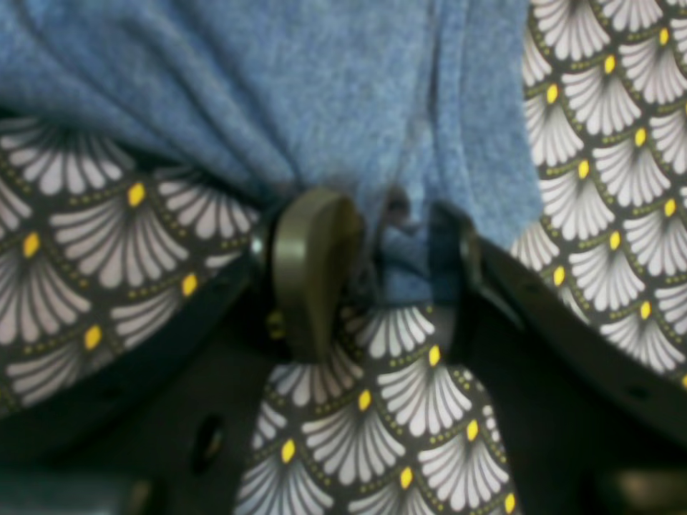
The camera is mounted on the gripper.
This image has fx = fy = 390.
> Pixel x=149, y=47 is how far from the camera? I need it in inches.
4.3 inches
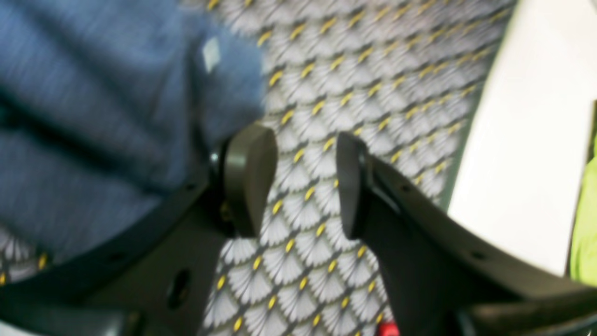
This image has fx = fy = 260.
> Pixel x=95, y=102 is how far from the camera? I need it in inches.
4.9 inches
